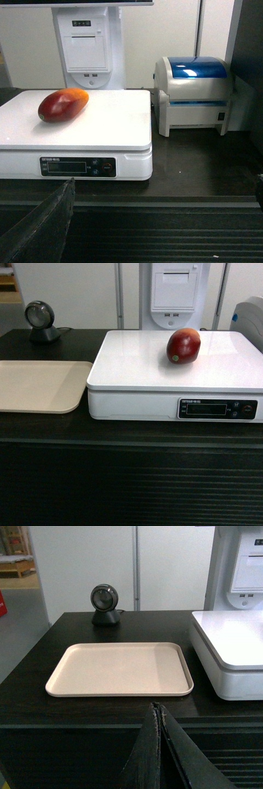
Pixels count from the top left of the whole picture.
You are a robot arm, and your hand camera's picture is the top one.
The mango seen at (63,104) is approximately sixty-three millimetres in width.
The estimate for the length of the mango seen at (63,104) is one hundred five millimetres.
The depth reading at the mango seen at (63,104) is four hundred fifteen millimetres.
